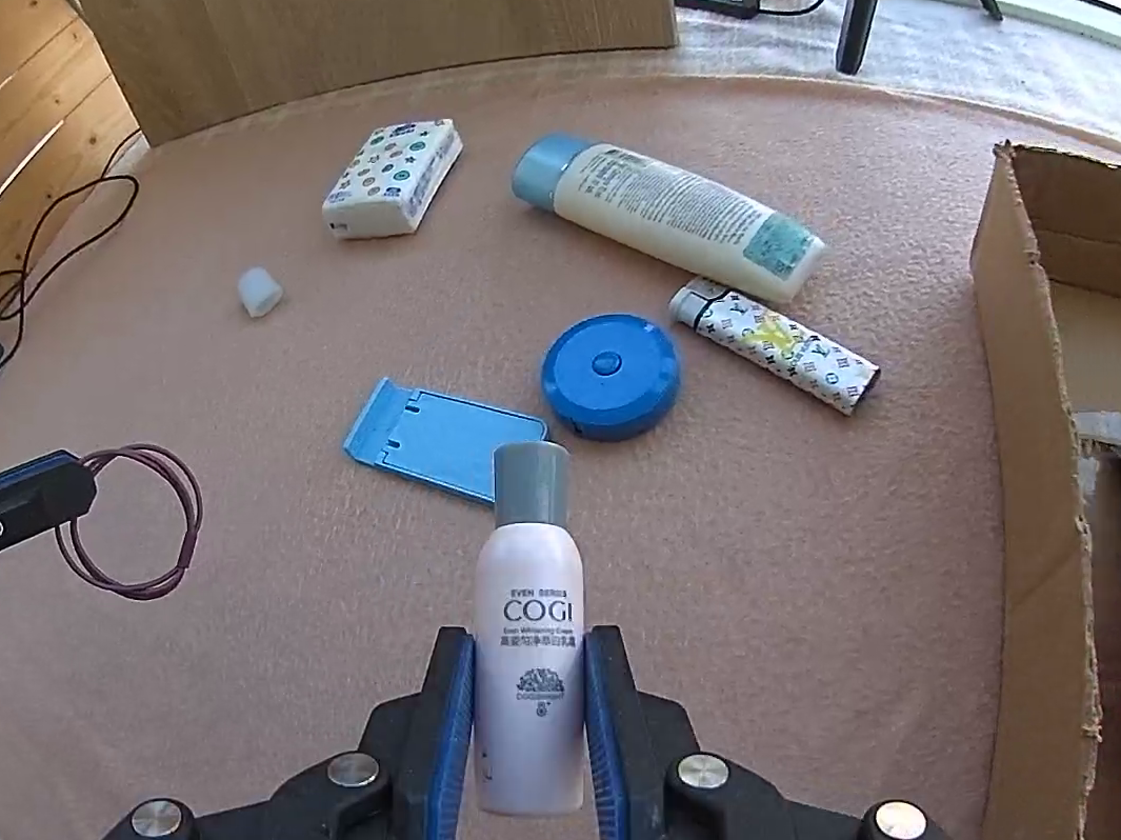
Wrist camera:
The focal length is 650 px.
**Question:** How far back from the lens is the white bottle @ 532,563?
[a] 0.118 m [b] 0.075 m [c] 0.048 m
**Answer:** a

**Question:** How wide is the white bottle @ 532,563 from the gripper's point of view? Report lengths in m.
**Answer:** 0.020 m

